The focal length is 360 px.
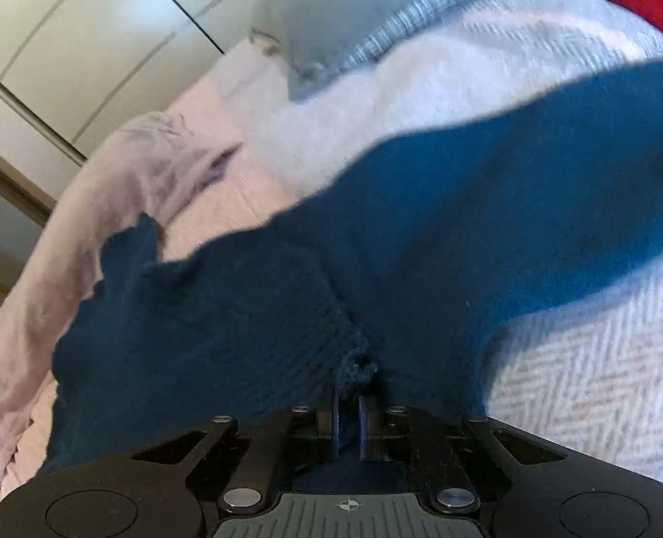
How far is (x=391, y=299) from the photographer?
5.48 inches

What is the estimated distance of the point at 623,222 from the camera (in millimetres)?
98

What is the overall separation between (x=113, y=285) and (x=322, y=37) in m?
0.31

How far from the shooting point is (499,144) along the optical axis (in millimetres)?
155

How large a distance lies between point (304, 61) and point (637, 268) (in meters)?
0.32

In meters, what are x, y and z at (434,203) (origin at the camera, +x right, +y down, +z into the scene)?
(0.045, -0.029, 0.155)

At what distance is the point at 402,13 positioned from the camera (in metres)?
0.27

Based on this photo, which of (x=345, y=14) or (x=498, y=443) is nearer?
(x=498, y=443)

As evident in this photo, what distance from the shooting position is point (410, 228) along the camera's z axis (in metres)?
0.16

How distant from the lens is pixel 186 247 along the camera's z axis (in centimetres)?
29.1

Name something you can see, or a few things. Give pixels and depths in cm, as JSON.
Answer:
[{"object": "white herringbone cover", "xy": [616, 367], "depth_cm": 8.0}, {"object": "sweater", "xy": [398, 241], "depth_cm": 15.7}]

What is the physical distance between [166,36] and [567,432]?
1820 mm

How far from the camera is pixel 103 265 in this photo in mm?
338

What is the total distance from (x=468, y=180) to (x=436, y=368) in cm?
8.6

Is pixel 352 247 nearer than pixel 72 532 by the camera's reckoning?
No

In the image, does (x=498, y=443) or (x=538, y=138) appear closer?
(x=498, y=443)

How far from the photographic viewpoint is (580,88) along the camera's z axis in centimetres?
14.6

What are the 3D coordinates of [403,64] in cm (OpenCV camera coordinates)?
(5.5, -16.7, 26.1)
